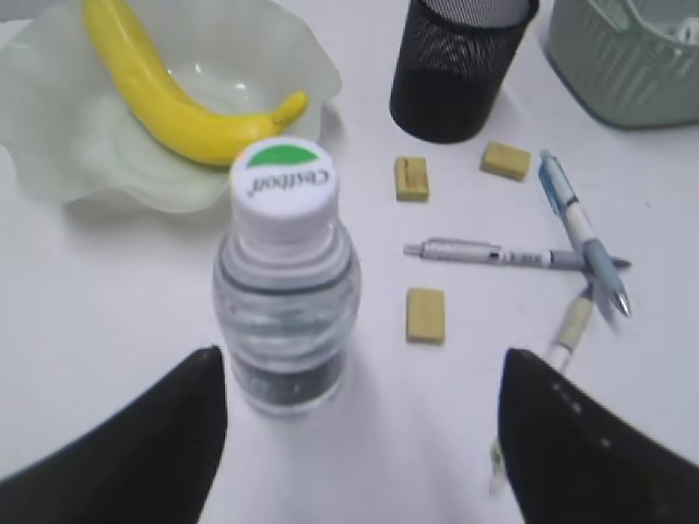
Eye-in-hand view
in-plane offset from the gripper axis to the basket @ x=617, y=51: right 17.9 centimetres, up 6.4 centimetres
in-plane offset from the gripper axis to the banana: left 9.2 centimetres, up 1.7 centimetres
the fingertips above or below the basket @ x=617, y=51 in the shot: below
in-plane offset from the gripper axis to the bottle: left 2.2 centimetres, up 0.9 centimetres
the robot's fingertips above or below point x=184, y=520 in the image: above
